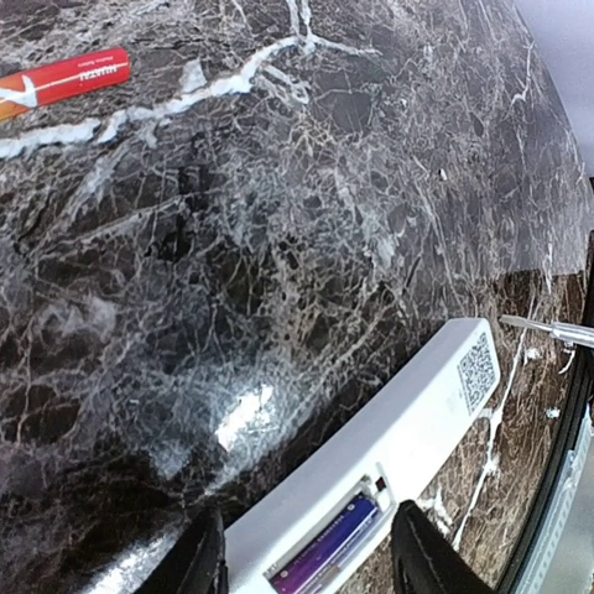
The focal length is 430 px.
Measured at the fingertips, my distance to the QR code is ten centimetres.
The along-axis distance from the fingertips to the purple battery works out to one centimetre.
